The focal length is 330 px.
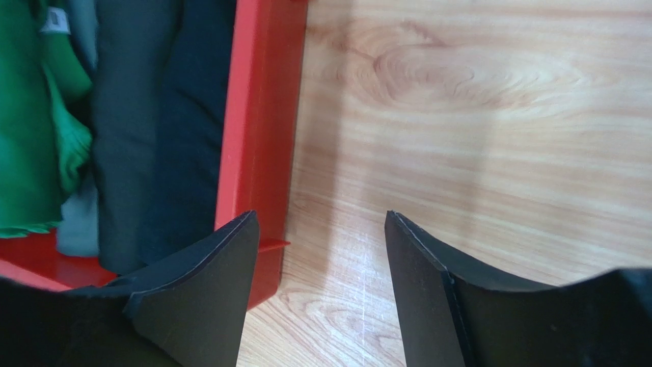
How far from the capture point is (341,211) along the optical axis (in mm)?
226

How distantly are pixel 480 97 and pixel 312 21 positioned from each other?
13.1cm

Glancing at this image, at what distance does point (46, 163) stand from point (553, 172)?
1.179 ft

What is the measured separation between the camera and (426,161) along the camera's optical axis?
20.3 cm

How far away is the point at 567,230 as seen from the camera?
17.0 cm

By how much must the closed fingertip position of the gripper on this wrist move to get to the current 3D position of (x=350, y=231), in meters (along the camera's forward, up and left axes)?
(0.073, -0.016, -0.020)

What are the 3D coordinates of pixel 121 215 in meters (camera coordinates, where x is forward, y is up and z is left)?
(0.268, -0.027, 0.164)

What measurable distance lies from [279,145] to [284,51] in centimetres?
6.3

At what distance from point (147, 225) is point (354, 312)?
0.568ft

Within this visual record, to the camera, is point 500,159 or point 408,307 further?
point 500,159

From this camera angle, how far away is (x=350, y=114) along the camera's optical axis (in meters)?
0.23

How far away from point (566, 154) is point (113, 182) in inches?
12.49

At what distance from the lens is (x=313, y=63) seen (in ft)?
0.79

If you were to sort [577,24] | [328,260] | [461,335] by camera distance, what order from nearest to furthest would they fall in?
[461,335] < [577,24] < [328,260]

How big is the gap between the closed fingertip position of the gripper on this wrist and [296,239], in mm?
96

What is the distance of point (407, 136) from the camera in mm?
208

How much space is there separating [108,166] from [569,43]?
33.0cm

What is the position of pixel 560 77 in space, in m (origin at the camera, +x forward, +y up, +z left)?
(0.174, 0.056, -0.128)

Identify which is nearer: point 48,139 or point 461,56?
point 461,56

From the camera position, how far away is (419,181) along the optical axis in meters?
0.20

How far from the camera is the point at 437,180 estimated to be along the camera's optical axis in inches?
7.85

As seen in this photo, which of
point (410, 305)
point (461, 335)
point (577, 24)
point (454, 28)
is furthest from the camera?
point (454, 28)

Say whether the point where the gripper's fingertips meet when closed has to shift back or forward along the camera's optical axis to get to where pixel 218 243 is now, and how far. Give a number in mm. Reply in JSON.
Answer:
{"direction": "back", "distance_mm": 46}

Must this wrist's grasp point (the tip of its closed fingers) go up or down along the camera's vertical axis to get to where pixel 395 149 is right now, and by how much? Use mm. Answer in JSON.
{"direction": "up", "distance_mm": 38}

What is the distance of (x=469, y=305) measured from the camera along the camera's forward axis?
6.3 cm

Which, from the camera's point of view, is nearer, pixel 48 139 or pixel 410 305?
pixel 410 305

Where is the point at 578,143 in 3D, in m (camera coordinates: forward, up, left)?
(0.169, 0.020, -0.134)
